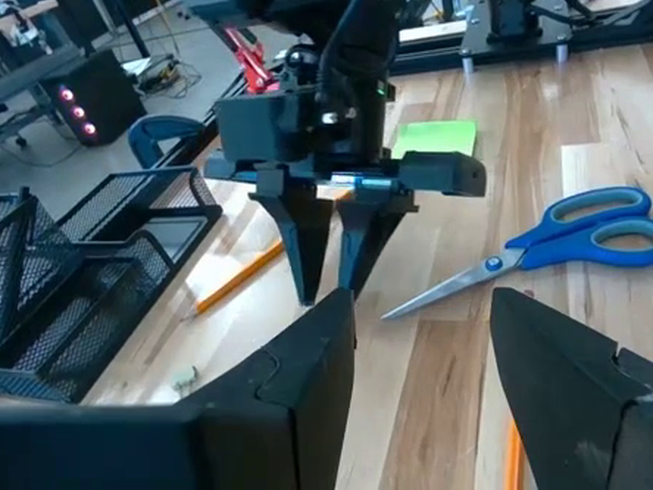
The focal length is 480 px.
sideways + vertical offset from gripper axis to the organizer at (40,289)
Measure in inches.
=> Move the gripper 10.4 inches left and 4.1 inches down.
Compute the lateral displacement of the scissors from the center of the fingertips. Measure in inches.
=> Maybe 4.0 inches right.
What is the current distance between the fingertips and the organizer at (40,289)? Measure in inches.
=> Around 14.0 inches, I'd say.
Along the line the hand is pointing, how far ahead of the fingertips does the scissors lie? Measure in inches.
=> The scissors: 7.4 inches.
